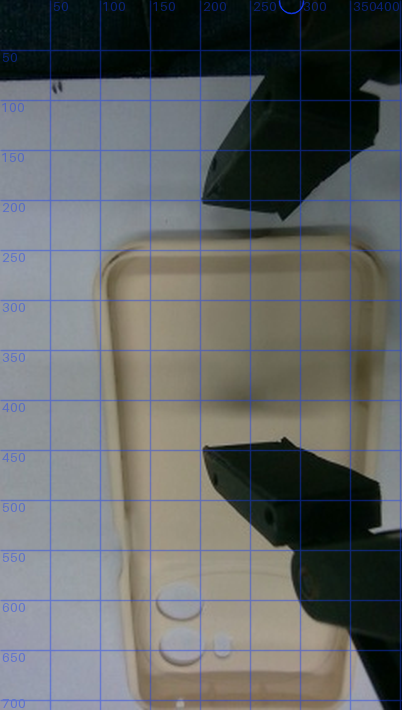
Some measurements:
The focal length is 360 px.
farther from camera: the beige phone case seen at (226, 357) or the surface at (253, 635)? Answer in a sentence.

Of the beige phone case seen at (226, 357) and the surface at (253, 635), the one farther from the camera is the surface at (253, 635).

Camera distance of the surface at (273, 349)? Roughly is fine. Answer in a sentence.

The surface at (273, 349) lies at roughly 115 millimeters from the camera.

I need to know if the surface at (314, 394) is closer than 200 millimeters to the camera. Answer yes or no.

Yes.

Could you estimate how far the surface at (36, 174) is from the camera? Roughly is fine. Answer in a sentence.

From where the picture was taken, the surface at (36, 174) is about 105 millimeters away.

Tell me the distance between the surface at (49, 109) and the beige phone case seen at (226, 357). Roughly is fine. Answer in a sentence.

The Euclidean distance from the surface at (49, 109) to the beige phone case seen at (226, 357) measures 87 millimeters.

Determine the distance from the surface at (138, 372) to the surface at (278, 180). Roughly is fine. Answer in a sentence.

As the crow flies, the surface at (138, 372) to the surface at (278, 180) is 70 millimeters.

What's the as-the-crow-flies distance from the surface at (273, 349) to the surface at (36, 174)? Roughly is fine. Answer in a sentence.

The direct distance between the surface at (273, 349) and the surface at (36, 174) works out to 88 millimeters.

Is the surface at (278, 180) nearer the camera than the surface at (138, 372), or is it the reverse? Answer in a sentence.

Of the surface at (278, 180) and the surface at (138, 372), nearest the camera position is the surface at (278, 180).

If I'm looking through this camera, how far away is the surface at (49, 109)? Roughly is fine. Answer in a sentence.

The surface at (49, 109) lies at roughly 101 millimeters from the camera.

